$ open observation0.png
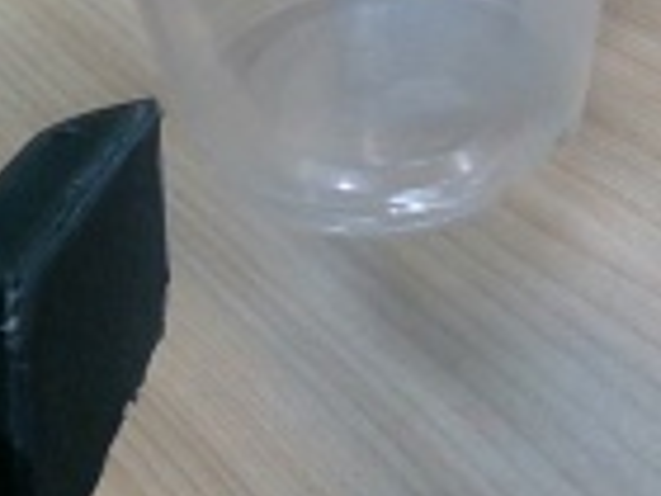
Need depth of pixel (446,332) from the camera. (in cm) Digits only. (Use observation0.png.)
23.8

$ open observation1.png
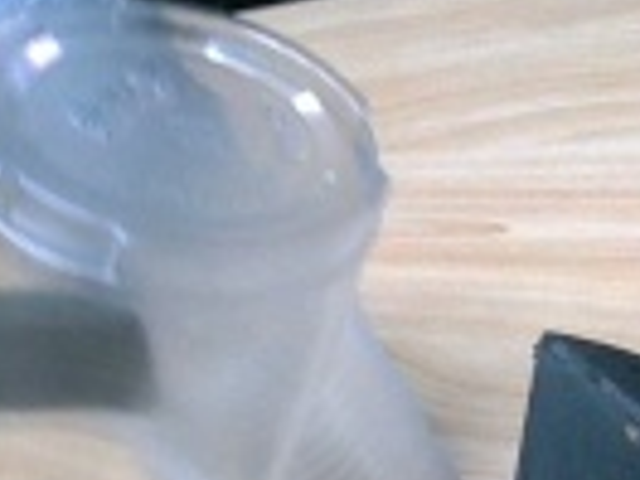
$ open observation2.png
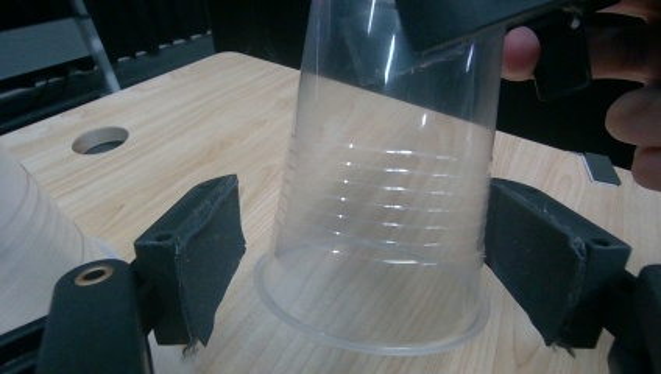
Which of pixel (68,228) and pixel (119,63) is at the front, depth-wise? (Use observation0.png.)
pixel (68,228)

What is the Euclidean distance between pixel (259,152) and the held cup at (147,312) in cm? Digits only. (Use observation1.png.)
2.2

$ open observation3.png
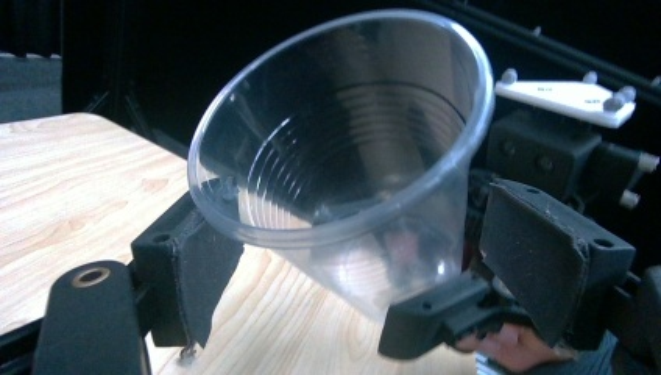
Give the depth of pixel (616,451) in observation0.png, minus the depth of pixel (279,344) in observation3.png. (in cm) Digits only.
-6.9

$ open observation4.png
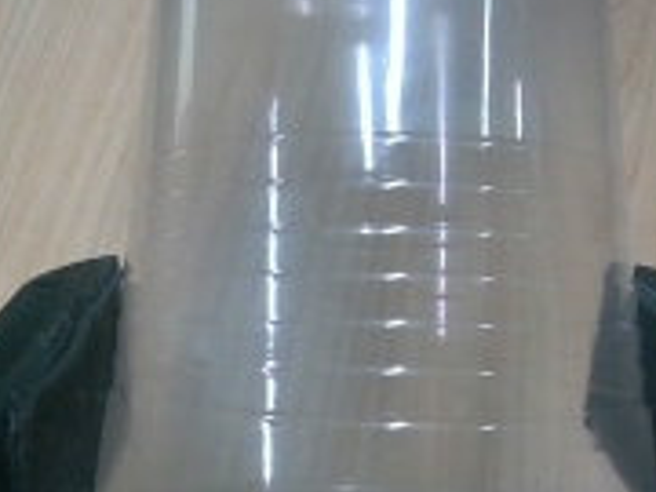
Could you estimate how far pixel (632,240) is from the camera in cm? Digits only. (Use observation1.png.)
35.5

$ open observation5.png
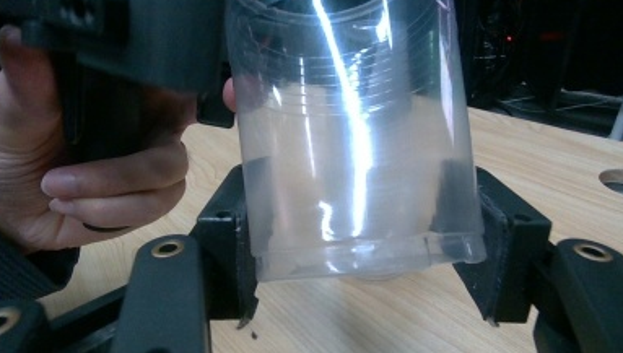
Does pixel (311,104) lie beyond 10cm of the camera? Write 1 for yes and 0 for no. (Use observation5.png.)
0

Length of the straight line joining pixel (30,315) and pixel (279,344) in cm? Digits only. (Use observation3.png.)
17.9

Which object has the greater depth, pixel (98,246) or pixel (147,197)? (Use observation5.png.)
pixel (98,246)

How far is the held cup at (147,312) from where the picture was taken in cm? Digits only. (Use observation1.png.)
11.0

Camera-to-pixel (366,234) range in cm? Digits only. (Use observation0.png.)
25.6

